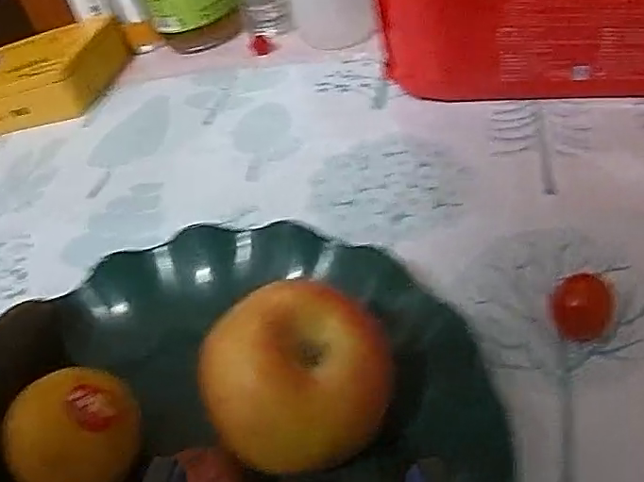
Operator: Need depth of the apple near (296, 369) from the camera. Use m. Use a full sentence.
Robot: Along the camera's viewing axis, the apple near (296, 369) is 0.175 m out.
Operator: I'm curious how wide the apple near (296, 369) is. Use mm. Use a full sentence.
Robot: Side to side, the width of the apple near (296, 369) is about 63 mm.
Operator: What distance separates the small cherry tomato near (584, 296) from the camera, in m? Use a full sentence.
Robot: The distance from the camera to the small cherry tomato near (584, 296) is 0.205 m.
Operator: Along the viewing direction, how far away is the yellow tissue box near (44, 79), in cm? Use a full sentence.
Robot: The z-distance from the camera to the yellow tissue box near (44, 79) is 40.4 cm.
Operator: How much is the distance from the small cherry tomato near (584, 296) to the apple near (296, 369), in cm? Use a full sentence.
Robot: The segment joining the small cherry tomato near (584, 296) and the apple near (296, 369) has a length of 11.9 cm.
